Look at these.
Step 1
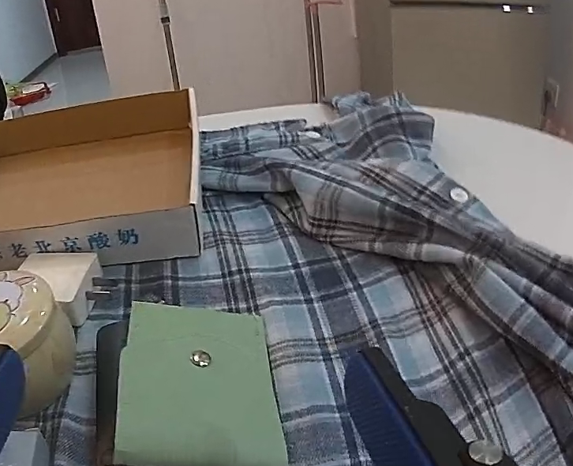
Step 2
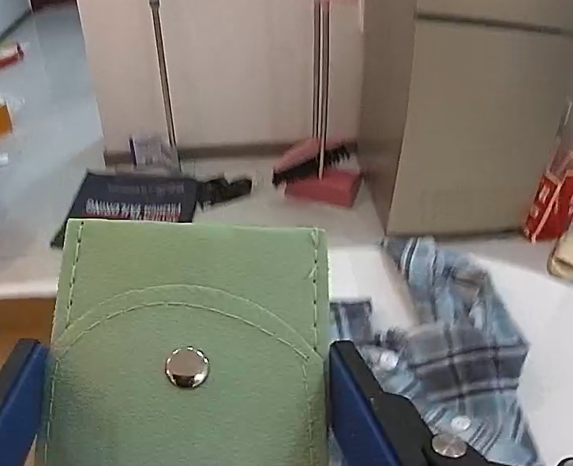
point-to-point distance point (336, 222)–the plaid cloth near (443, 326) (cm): 125
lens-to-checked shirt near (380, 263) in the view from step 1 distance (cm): 29
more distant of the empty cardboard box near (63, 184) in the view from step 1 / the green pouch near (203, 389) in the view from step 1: empty cardboard box
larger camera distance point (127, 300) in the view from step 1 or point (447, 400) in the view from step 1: point (127, 300) in the view from step 1
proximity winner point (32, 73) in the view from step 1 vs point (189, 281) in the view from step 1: point (189, 281) in the view from step 1
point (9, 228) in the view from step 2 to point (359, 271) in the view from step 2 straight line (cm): 149
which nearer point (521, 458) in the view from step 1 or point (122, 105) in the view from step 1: point (521, 458) in the view from step 1
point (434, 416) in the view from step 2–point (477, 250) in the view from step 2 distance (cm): 133
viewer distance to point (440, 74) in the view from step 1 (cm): 131
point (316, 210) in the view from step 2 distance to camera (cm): 161
